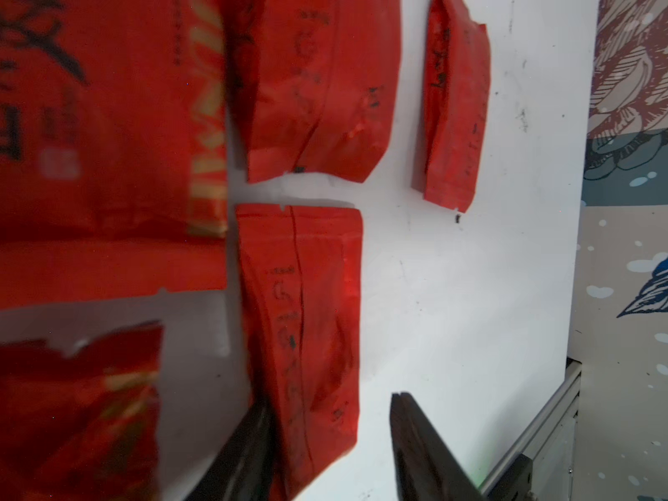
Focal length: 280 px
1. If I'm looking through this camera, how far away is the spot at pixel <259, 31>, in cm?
Somewhere near 7.1 centimeters.
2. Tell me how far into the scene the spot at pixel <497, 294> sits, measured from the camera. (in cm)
22.0 centimeters or so.
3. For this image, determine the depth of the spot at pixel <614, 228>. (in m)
Its depth is about 0.377 meters.
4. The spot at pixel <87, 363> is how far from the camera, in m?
Its depth is about 0.064 meters.
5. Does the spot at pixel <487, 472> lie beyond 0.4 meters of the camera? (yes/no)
No
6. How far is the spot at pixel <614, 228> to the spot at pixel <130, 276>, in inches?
20.9 inches or so.
